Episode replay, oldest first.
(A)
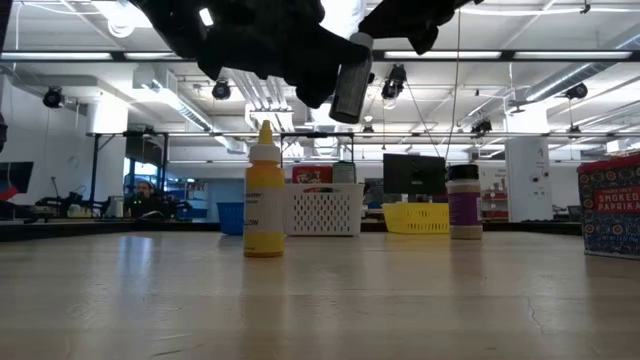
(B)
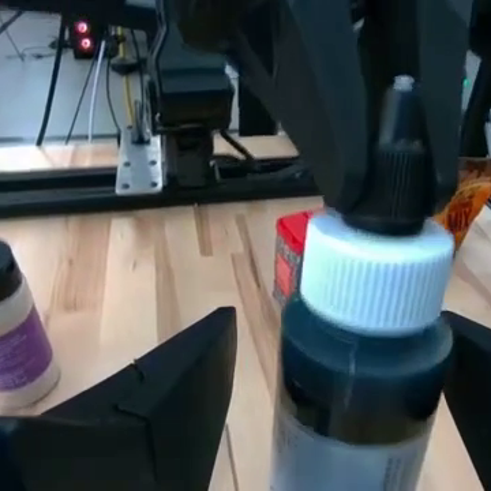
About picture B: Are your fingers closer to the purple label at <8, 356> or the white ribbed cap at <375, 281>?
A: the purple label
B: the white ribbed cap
B
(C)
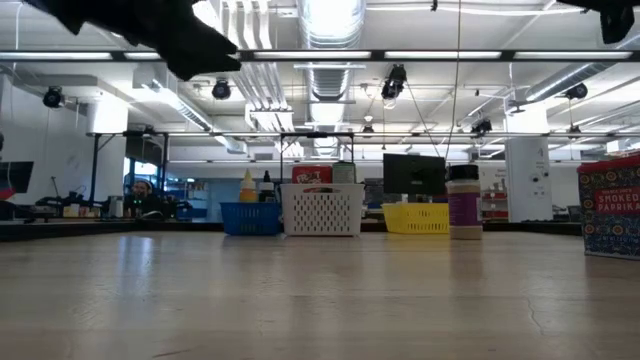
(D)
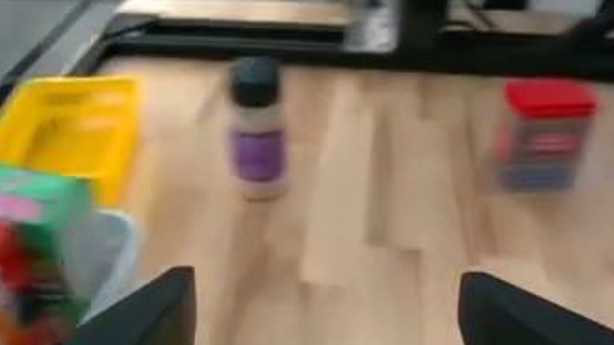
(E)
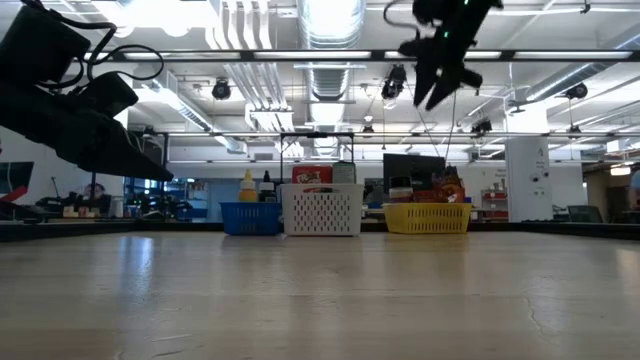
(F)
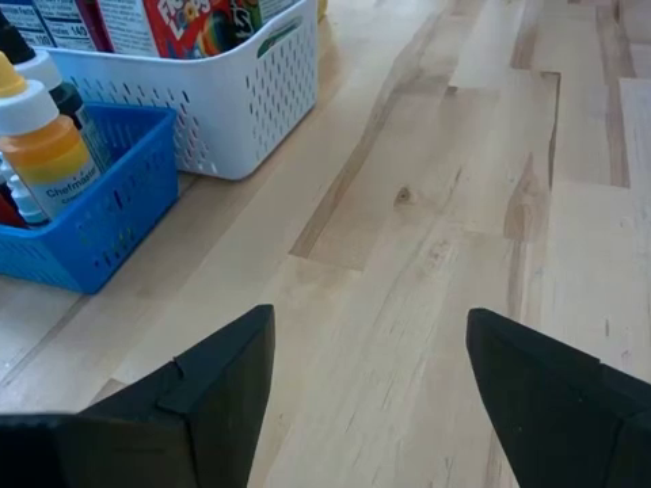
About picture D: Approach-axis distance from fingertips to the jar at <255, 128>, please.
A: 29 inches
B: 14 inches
B
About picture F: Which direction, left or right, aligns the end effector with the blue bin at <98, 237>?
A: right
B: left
B
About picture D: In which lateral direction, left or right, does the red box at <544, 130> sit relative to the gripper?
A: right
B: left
A
